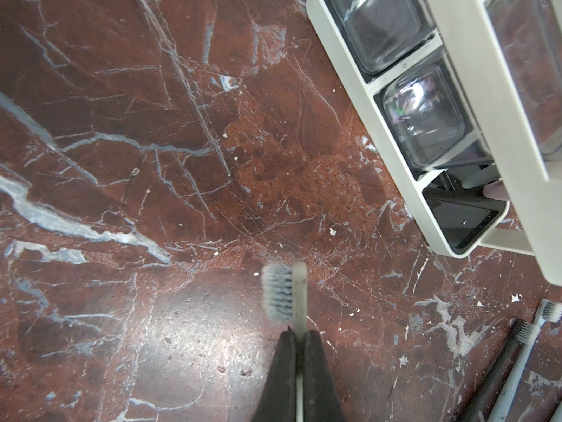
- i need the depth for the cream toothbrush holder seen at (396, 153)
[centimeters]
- About 17.2 centimeters
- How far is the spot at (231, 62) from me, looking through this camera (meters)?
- About 0.161 meters
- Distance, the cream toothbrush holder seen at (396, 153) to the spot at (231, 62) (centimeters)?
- About 13.1 centimeters
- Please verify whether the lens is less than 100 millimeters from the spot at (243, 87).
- No
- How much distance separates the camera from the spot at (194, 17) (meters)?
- About 0.156 meters
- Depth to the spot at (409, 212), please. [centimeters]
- About 19.5 centimeters
